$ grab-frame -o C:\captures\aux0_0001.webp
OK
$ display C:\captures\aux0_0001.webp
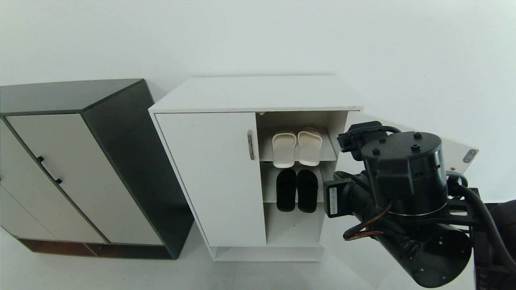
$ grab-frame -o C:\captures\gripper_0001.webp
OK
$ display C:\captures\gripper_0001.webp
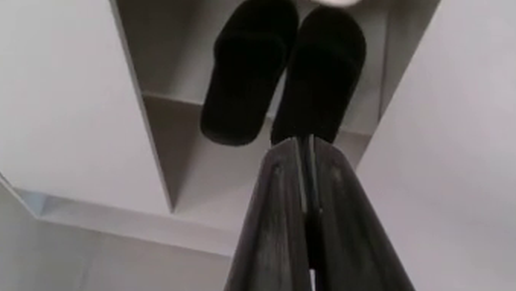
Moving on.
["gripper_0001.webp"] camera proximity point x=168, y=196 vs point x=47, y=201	Point x=168, y=196.
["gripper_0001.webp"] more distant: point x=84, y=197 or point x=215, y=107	Point x=84, y=197.
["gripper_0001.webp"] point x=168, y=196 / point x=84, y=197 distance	15.8 cm.
